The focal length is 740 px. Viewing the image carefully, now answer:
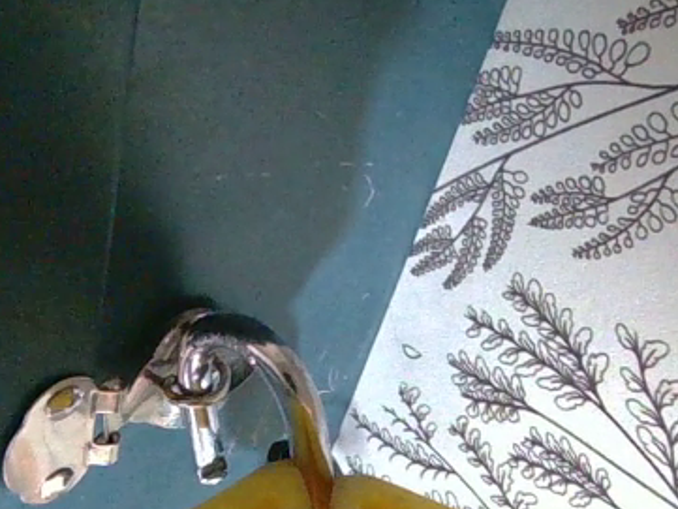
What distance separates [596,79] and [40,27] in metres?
0.07

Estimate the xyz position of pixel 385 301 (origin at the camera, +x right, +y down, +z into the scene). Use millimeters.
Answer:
(8, 8, 135)

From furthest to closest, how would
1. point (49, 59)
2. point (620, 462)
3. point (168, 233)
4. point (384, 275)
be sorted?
point (384, 275) → point (620, 462) → point (168, 233) → point (49, 59)

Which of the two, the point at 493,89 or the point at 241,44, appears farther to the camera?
the point at 493,89

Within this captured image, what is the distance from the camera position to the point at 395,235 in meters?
0.12

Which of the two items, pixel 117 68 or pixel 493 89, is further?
pixel 493 89

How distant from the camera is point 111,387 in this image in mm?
95

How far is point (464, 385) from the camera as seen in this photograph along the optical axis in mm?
127

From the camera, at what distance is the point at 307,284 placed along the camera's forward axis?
113 mm

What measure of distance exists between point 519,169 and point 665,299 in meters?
0.03

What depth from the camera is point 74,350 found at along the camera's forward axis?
0.09 meters

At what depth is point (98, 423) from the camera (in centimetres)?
9.5

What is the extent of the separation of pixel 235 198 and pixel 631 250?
0.05 metres

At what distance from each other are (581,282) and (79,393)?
0.228ft

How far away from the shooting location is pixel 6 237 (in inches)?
2.80

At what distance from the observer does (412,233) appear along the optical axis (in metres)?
0.13

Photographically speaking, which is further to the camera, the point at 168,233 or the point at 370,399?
the point at 370,399

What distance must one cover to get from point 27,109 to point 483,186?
71mm

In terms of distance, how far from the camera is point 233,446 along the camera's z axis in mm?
122

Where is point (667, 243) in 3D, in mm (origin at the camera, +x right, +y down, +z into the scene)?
(42, -1, 95)

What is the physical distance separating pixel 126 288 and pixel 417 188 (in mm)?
52

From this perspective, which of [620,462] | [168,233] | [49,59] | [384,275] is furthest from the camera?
[384,275]

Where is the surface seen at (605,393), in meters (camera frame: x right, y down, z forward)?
(0.038, 0.020, 0.107)
